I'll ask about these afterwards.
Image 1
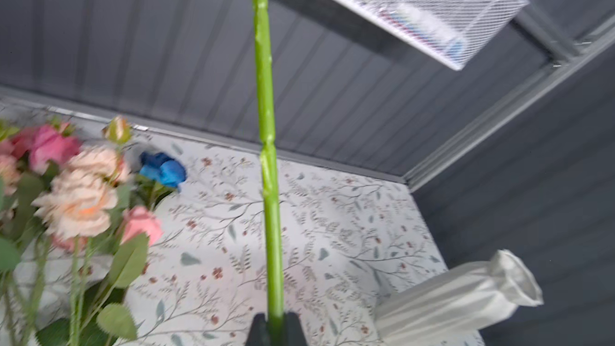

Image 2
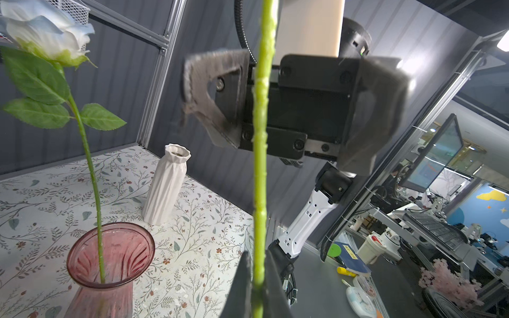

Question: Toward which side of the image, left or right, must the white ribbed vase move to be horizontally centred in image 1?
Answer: Left.

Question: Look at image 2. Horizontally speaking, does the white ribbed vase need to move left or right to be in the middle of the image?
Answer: Right.

